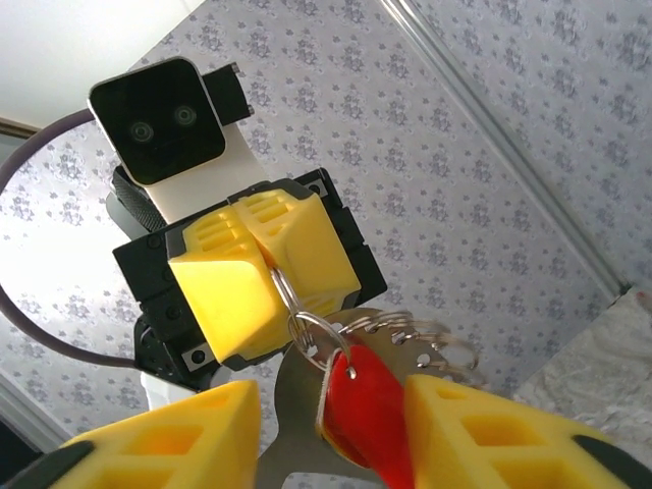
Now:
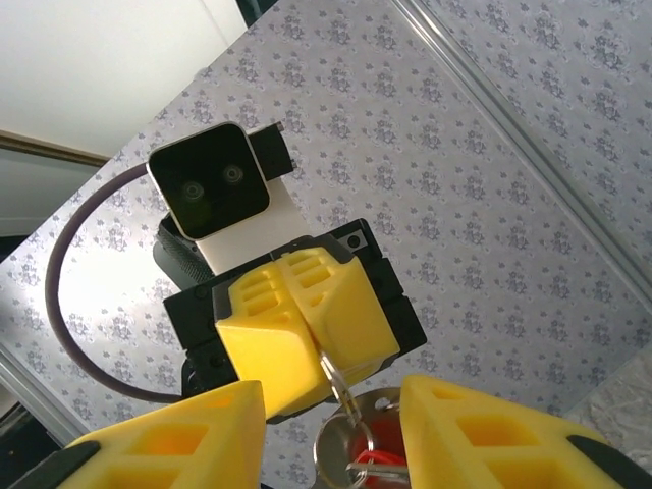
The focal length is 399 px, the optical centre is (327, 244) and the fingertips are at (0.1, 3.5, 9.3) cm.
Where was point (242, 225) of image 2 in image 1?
[197, 173]
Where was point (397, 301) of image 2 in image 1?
[359, 249]
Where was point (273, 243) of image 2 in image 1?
[230, 191]
